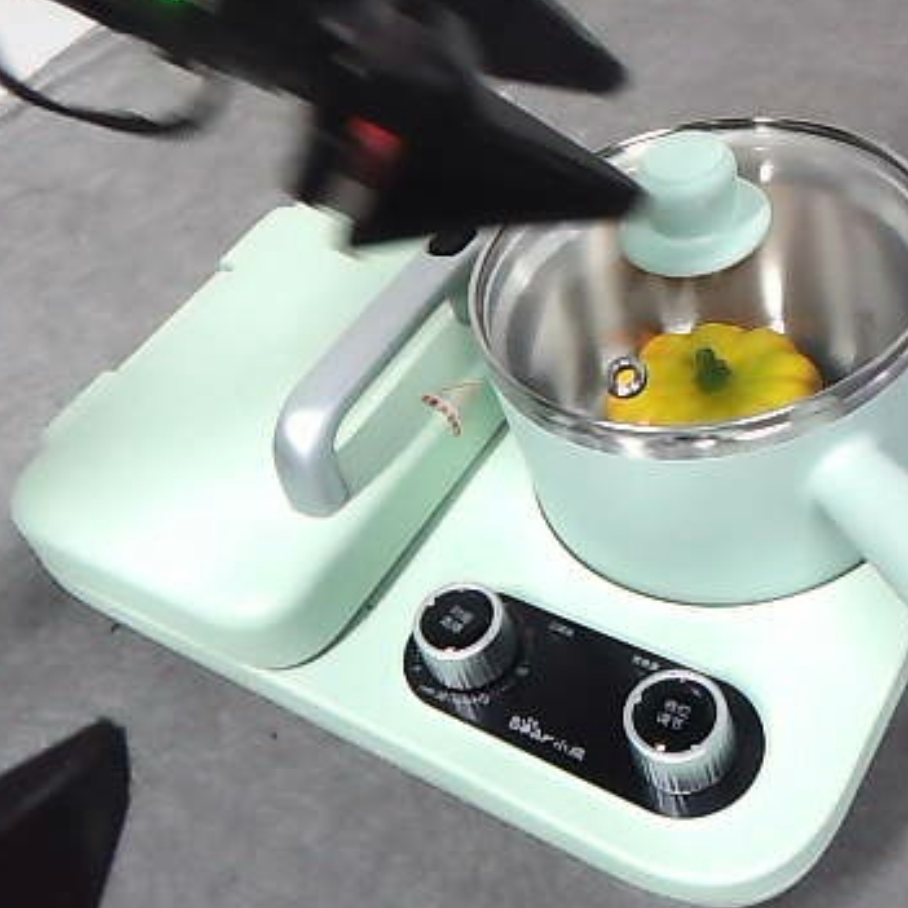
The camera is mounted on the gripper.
The separation between the fingertips and the lid at x=686, y=303 measures 32 centimetres.
In the pointing direction, the distance still to close between the jaws and the yellow pumpkin at x=720, y=373 is 28 centimetres.
Compared with the fingertips, the yellow pumpkin at x=720, y=373 sits off to the side by 7 centimetres to the right.
